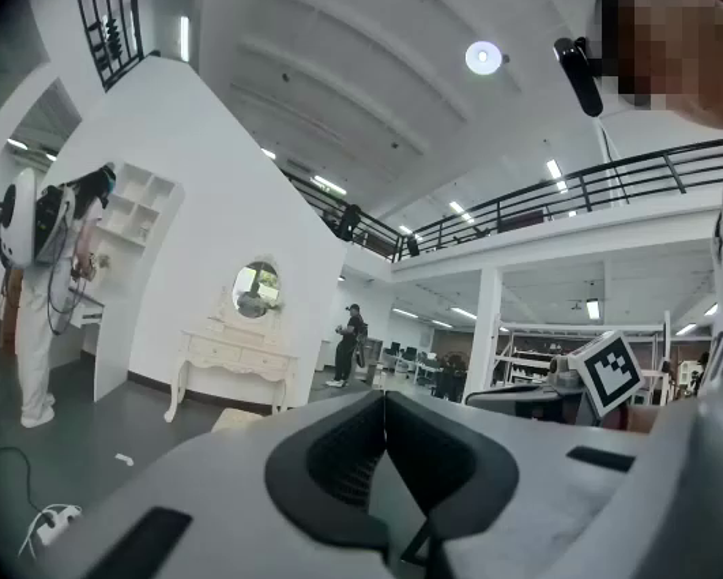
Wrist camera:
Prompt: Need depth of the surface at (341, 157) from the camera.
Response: approximately 5.69 meters

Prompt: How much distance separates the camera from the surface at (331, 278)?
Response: approximately 2.44 meters

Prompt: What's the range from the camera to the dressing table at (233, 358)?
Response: approximately 1.50 meters

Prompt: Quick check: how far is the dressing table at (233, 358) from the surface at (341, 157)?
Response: approximately 6.20 meters

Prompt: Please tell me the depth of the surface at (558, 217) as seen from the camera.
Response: approximately 2.33 meters

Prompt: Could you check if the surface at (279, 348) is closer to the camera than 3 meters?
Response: yes

